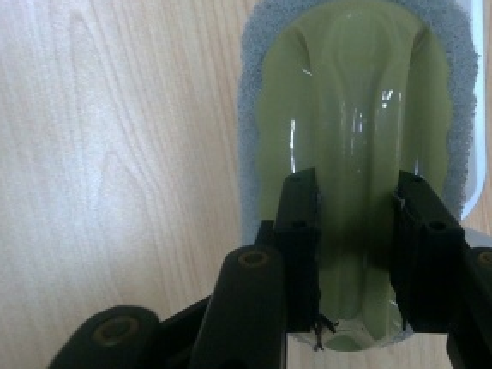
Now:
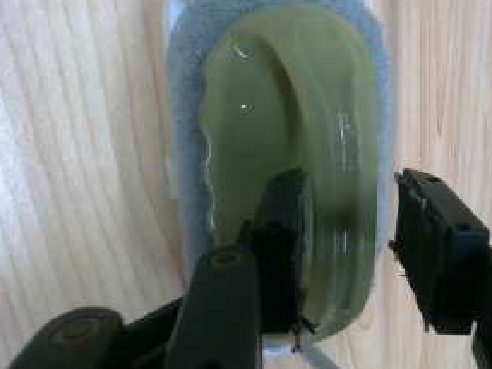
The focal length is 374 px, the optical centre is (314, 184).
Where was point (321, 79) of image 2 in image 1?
moved
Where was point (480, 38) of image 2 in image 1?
out of view
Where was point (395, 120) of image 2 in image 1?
out of view
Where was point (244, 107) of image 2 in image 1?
moved
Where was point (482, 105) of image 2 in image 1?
out of view
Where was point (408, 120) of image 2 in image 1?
out of view
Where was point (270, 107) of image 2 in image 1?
moved
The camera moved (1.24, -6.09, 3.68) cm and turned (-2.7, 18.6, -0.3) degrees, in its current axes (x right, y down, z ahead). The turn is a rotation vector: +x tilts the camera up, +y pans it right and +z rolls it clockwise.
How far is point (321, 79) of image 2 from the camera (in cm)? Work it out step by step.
Match in image 1: it moved, so can't triangulate
Depth ≈ 9.2 cm
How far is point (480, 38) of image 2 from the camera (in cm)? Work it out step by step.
Match in image 1: out of view, so can't triangulate
Depth ≈ 23.4 cm
